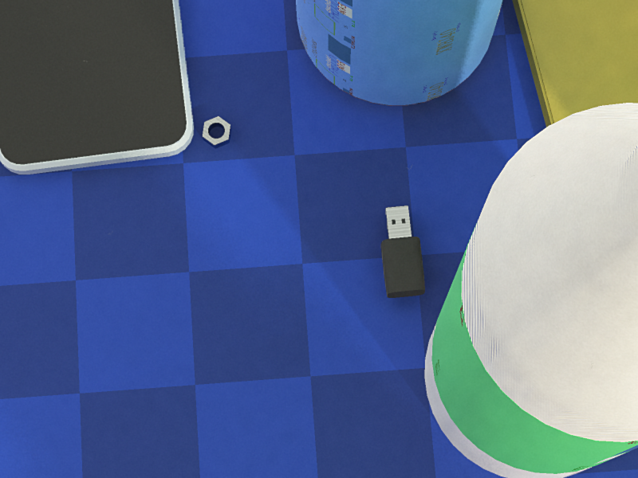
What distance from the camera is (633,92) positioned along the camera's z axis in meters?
0.522

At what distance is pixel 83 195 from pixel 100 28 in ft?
0.206

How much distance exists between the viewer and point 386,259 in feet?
1.669

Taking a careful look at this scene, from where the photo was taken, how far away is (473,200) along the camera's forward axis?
52.4cm

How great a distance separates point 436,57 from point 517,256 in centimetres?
18.5

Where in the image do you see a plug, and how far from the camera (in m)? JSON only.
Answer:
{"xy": [402, 256], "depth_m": 0.508}

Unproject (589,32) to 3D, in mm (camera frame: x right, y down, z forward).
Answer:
(100, -76, 528)

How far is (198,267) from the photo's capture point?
0.519 metres

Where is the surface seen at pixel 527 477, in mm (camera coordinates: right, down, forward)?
(70, 81, 485)

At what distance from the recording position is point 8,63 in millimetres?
529

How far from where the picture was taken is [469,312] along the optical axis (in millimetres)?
351

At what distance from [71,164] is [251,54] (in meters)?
0.079

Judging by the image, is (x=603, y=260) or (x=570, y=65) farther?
(x=570, y=65)

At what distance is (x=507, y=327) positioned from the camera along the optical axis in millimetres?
320

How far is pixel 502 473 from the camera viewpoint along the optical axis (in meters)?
0.493

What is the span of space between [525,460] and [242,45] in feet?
0.645

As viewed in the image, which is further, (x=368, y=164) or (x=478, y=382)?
(x=368, y=164)

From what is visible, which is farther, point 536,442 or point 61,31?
point 61,31
